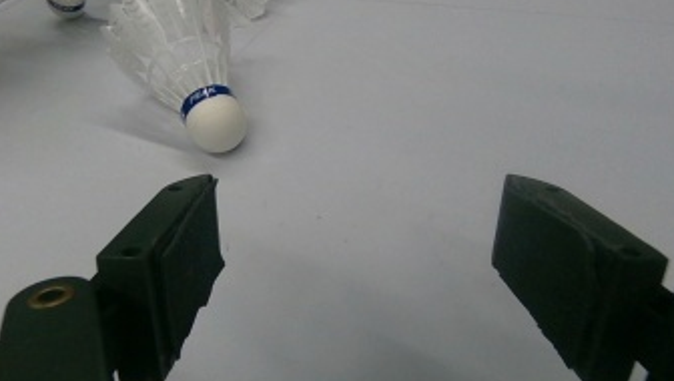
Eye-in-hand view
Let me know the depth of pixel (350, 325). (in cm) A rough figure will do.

Close to 13 cm.

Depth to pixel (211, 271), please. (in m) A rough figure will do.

That's 0.09 m.

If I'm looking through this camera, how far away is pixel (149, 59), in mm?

The depth is 189 mm.

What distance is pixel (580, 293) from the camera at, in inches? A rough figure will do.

Pixel (580, 293) sits about 3 in away.

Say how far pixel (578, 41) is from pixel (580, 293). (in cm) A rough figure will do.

20 cm or so.

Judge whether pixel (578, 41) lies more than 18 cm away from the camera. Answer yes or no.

yes

